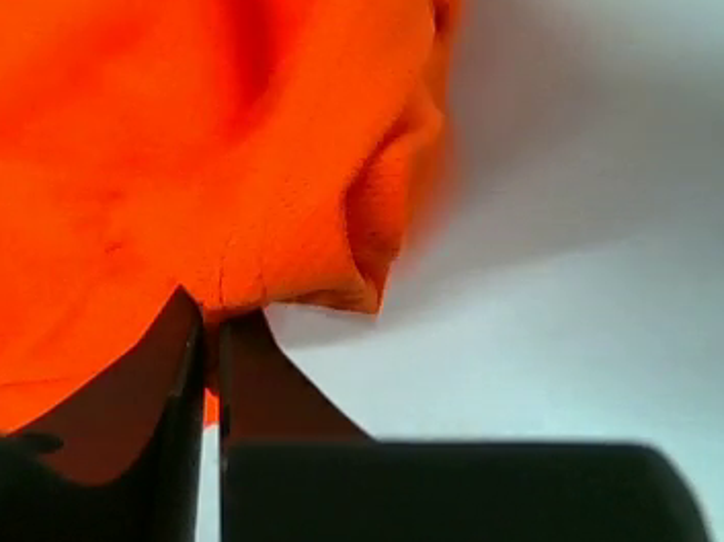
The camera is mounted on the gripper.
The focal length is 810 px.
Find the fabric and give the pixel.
<111, 109>
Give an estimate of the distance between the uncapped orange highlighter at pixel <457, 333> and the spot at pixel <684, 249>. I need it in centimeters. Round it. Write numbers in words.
not in the image
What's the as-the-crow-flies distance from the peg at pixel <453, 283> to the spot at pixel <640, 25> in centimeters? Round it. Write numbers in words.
can't see any peg
